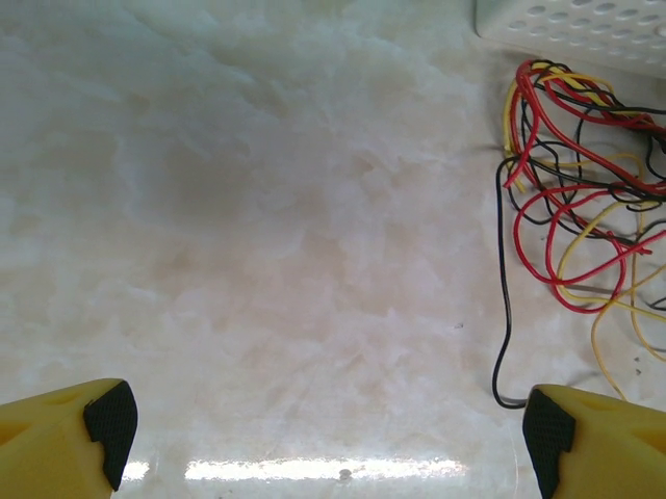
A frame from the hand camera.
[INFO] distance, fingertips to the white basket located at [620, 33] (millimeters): 276
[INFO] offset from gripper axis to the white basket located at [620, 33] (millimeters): right by 170 and up by 83
